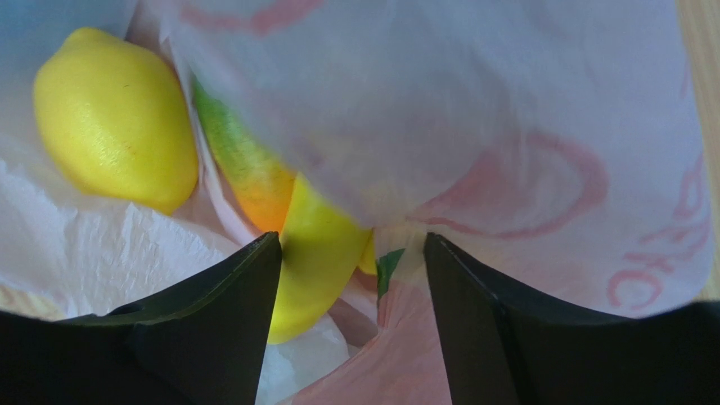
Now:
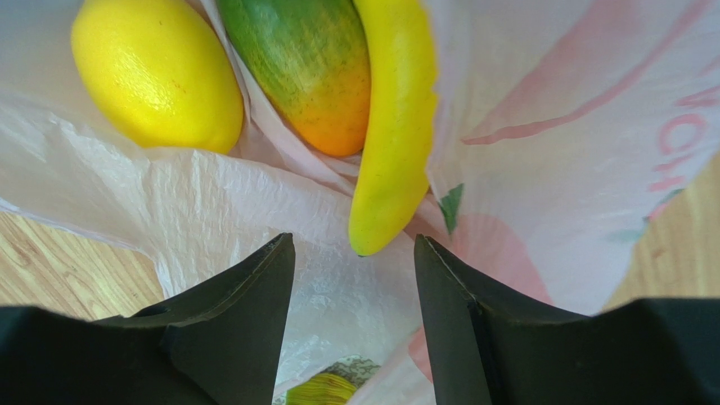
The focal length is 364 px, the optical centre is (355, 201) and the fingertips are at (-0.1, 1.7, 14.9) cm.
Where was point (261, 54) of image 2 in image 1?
[219, 125]
